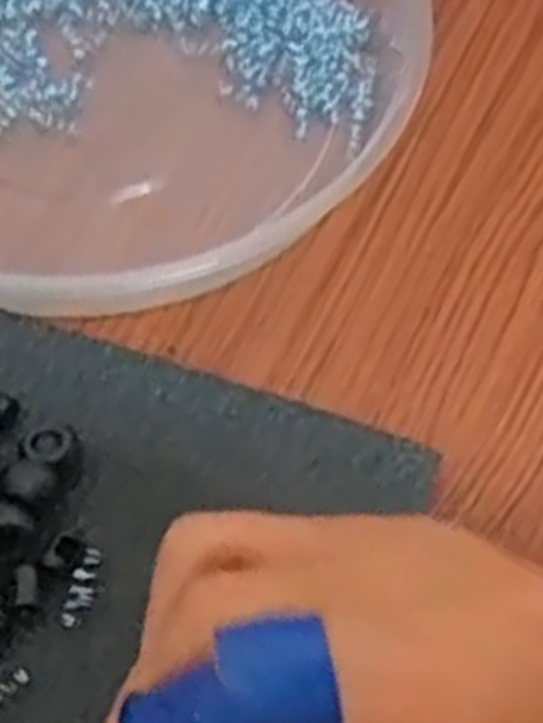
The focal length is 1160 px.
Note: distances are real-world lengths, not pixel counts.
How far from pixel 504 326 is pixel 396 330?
0.115ft

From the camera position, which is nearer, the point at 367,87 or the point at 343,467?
the point at 343,467

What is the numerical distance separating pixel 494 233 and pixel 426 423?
77 millimetres

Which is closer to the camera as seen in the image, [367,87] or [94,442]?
[94,442]

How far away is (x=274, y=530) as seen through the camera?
0.22 m

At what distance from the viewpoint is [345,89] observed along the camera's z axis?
0.43 meters

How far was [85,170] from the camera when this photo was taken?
416 mm

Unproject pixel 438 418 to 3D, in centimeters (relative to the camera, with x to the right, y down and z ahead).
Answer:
(5.2, 1.8, 37.1)

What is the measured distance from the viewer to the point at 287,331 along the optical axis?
387 millimetres

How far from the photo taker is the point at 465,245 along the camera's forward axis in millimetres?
404

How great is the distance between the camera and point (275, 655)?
0.18 metres

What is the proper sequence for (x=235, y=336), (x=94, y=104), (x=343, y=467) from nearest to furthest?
(x=343, y=467)
(x=235, y=336)
(x=94, y=104)

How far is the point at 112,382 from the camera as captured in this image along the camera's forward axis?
359 millimetres

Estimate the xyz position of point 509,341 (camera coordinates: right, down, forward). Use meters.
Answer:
(0.077, -0.006, 0.385)

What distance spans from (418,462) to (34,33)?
0.22 metres

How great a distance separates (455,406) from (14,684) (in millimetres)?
163

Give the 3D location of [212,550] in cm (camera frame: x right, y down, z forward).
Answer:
(-1.1, 3.5, 21.3)

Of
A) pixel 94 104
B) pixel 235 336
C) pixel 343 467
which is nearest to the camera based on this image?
pixel 343 467

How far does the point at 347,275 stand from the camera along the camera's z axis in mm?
398

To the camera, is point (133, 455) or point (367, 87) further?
point (367, 87)

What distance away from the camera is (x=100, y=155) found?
419 mm

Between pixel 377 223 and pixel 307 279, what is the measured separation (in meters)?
0.03

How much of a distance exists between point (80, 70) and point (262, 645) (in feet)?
1.00
